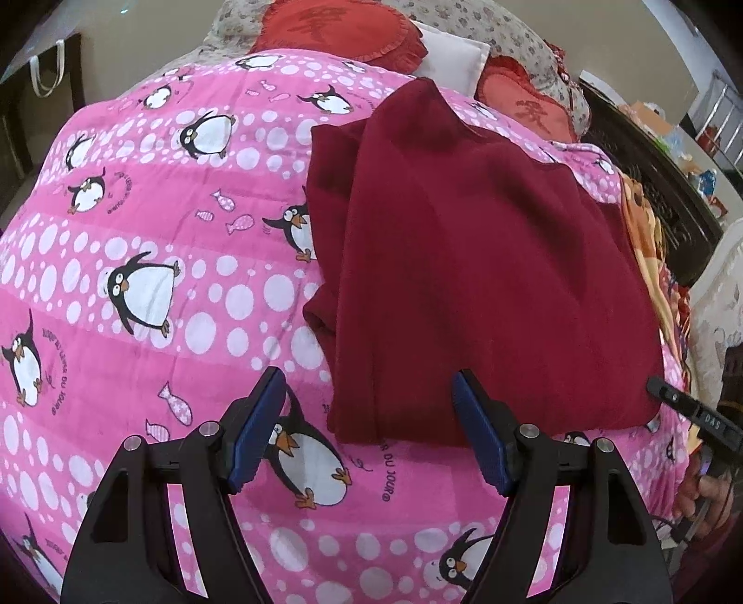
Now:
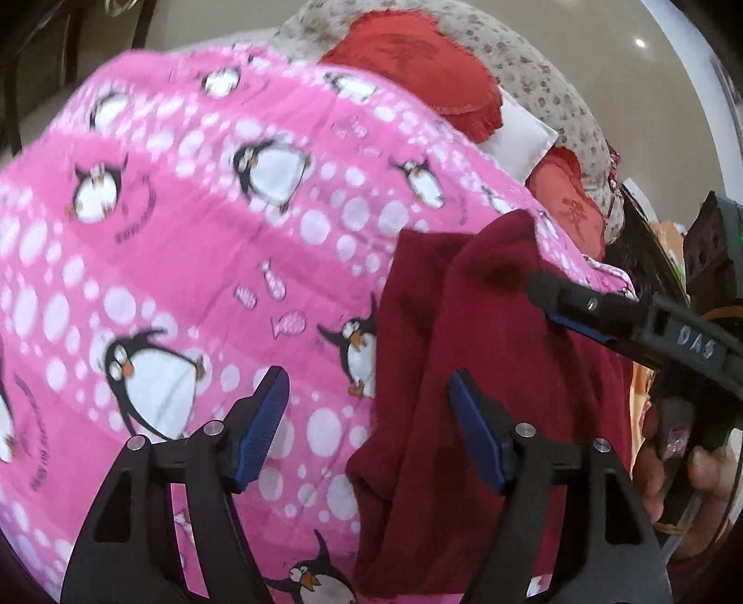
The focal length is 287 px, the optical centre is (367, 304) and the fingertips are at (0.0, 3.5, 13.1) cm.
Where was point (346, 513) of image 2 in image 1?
[312, 362]
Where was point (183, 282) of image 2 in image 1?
[158, 220]
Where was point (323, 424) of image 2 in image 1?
[278, 286]
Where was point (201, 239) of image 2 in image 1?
[166, 192]
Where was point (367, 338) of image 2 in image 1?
[306, 218]
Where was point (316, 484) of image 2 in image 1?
[279, 337]
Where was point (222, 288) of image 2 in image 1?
[186, 215]
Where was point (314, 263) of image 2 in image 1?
[252, 180]
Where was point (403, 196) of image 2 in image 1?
[312, 115]
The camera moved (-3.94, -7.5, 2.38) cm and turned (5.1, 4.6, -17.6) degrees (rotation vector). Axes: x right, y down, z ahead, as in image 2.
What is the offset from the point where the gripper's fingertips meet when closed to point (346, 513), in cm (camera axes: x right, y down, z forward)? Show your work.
Match in image 1: (312, 362)
Lens distortion: too large to triangulate
Depth: about 11.7 cm
Right of the camera: about -1.1 cm
Down from the camera: about 10.6 cm
Offset = (right, down, depth) - fingertips = (-1.1, 10.6, 11.7) - (0.0, 3.5, 13.1) = (-1.1, 7.1, -1.4) cm
Between the fingers? no
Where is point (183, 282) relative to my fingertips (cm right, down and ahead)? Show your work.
Match in image 1: (158, 220)
Lens distortion: too large to triangulate
Depth: about 12.1 cm
Right of the camera: about -9.2 cm
Down from the camera: about -1.1 cm
Offset = (right, down, depth) - fingertips = (-9.2, -1.1, 12.1) - (0.0, 3.5, 13.1) = (-9.2, -4.6, -1.0) cm
Between the fingers? no
